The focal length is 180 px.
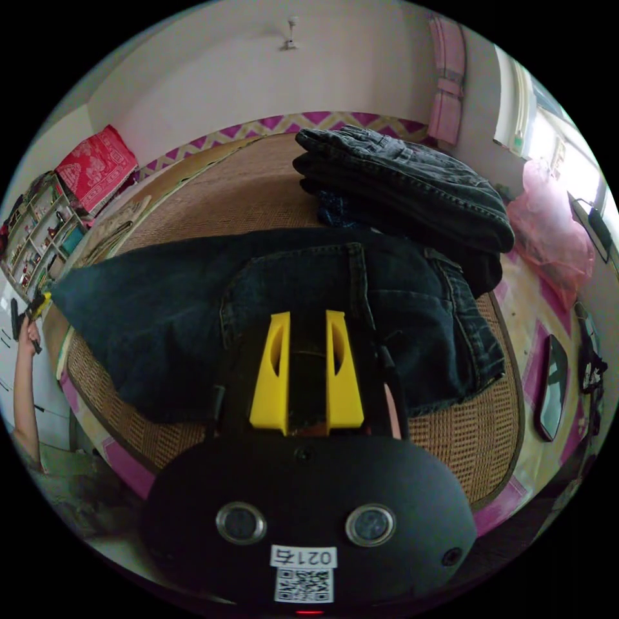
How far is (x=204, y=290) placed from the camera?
0.843 feet

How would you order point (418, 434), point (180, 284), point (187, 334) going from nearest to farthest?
point (418, 434)
point (187, 334)
point (180, 284)

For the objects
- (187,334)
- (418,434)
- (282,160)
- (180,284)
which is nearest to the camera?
(418,434)

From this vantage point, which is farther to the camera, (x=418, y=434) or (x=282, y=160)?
(x=282, y=160)

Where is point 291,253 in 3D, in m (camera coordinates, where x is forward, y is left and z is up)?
(0.257, 0.029, 0.089)

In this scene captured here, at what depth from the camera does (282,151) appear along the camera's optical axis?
0.71 metres

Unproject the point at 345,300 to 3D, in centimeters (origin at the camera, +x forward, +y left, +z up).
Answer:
(20.6, -3.9, 1.6)

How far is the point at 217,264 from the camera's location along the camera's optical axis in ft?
0.93

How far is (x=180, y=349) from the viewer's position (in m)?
0.20

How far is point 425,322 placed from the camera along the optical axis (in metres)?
0.17

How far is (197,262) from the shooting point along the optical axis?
29.5cm

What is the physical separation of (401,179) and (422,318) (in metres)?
0.20

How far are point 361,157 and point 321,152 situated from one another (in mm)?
84

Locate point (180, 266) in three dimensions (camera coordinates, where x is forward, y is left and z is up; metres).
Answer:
(0.296, 0.253, 0.093)

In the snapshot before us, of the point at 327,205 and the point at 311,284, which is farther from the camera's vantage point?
the point at 327,205

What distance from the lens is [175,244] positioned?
0.34 metres

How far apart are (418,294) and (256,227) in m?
0.32

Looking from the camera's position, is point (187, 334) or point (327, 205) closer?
point (187, 334)

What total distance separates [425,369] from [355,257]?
156 millimetres

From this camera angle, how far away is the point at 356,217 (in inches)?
11.58

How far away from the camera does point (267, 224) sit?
0.34 m

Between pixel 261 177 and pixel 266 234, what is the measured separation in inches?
15.59

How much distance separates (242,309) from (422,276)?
23.0 centimetres
